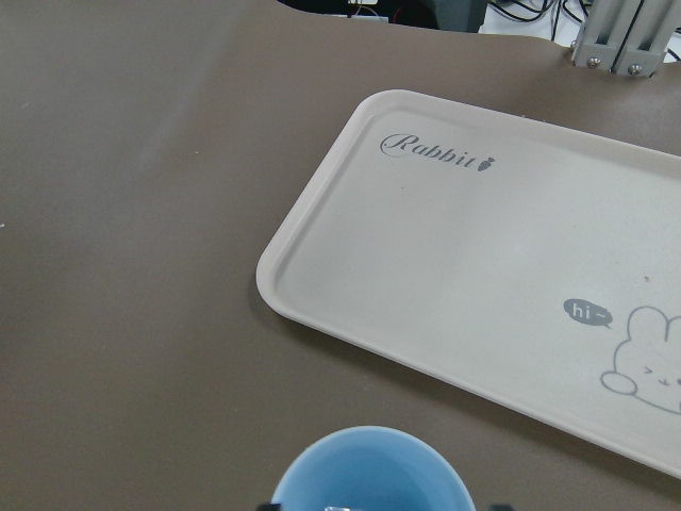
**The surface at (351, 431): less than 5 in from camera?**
No

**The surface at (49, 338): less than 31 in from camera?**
Yes

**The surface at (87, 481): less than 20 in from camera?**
Yes

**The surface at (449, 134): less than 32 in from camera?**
Yes

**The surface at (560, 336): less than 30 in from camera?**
Yes

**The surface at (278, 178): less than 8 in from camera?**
No

